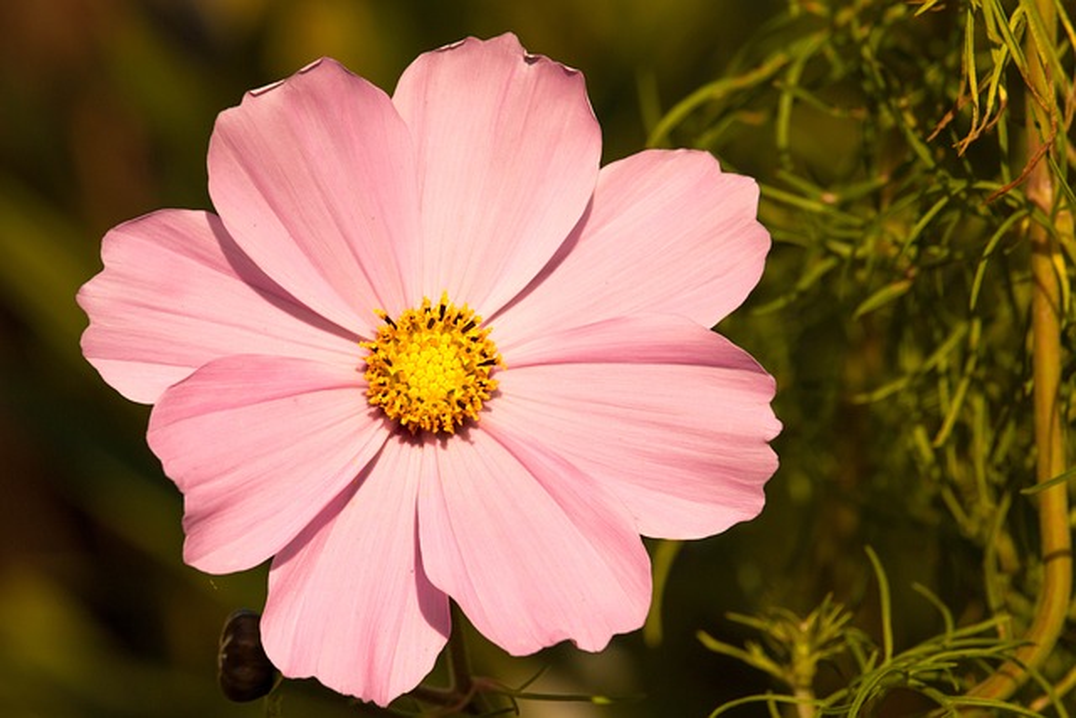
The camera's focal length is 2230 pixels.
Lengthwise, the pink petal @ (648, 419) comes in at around 31 millimetres.
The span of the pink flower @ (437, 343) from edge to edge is 75 millimetres.
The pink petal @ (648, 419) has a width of 20 millimetres.
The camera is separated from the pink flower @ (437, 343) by 259 millimetres.
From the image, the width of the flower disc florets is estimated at 15 millimetres.
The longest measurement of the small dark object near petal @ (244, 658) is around 10 millimetres.
